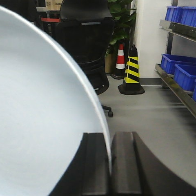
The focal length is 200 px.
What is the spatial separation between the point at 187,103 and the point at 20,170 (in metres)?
1.707

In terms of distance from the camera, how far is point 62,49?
0.400 ft

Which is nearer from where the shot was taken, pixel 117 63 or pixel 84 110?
pixel 84 110

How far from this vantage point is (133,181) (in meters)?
0.078

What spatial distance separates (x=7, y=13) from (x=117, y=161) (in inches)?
3.91

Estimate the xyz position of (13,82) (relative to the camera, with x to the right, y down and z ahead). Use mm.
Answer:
(-60, -11, 148)

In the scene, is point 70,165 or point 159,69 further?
point 159,69

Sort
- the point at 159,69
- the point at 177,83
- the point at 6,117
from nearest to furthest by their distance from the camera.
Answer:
the point at 6,117 → the point at 177,83 → the point at 159,69

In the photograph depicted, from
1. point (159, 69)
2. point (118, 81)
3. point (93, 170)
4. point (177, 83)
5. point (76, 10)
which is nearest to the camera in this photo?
point (93, 170)

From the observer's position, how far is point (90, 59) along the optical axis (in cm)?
172.9

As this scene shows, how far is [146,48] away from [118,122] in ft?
4.129

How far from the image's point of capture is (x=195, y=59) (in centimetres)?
250.8

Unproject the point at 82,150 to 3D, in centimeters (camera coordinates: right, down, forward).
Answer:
(-0.7, 2.4, 9.3)

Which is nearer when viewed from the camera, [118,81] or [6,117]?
[6,117]

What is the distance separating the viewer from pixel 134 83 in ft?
8.734

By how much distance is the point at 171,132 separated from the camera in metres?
1.837

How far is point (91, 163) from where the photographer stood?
8.6 centimetres

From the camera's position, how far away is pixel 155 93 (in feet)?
8.714

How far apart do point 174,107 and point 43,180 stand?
2334mm

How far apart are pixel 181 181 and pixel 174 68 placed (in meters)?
2.337

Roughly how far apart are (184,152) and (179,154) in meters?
0.048

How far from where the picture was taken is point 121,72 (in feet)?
10.808

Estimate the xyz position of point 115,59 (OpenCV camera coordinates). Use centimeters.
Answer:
(30.7, -67.2, 345.5)
